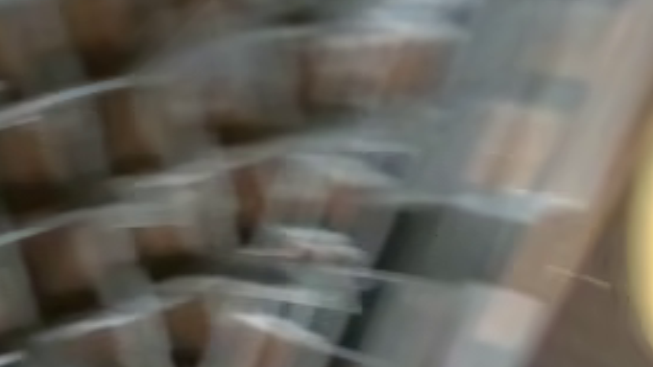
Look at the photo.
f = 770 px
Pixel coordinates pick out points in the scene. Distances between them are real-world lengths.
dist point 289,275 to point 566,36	4.9 inches
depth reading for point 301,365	11.3 inches
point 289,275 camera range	11.5 inches
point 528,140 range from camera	9.9 inches
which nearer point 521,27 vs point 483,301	point 483,301
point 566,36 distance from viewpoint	10.3 inches
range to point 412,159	11.7 inches
